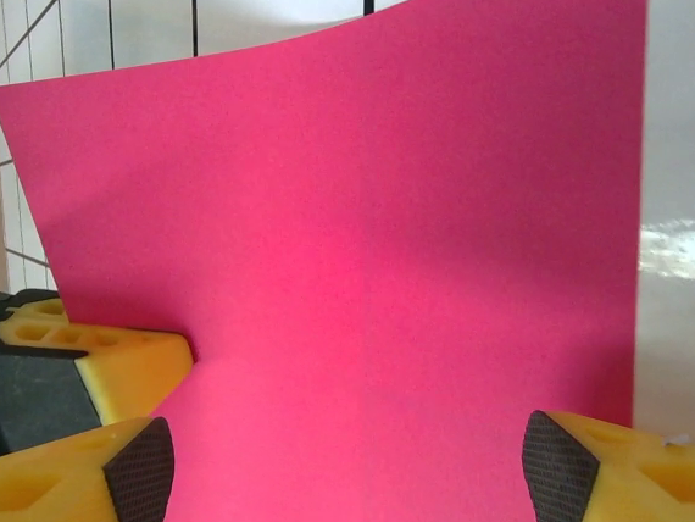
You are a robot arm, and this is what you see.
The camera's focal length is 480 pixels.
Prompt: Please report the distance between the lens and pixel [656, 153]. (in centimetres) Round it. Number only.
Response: 9

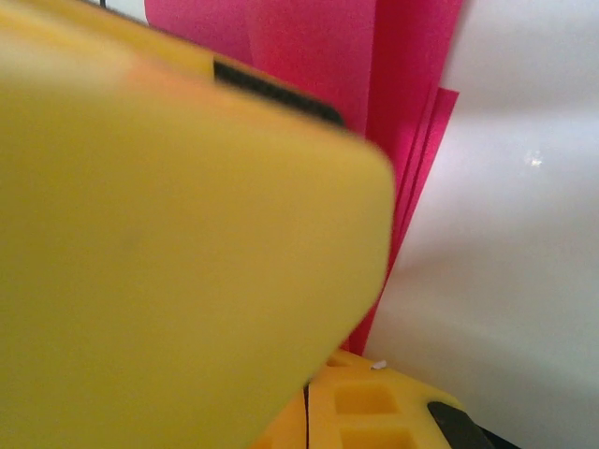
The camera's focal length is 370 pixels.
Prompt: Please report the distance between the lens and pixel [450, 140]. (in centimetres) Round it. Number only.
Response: 6

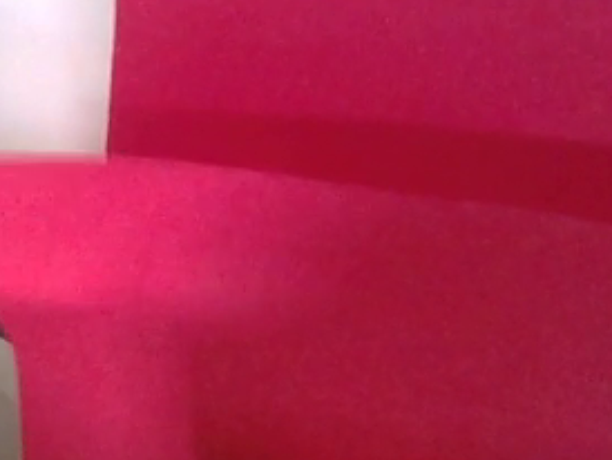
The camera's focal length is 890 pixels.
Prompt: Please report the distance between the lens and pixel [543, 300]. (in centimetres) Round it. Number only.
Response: 7

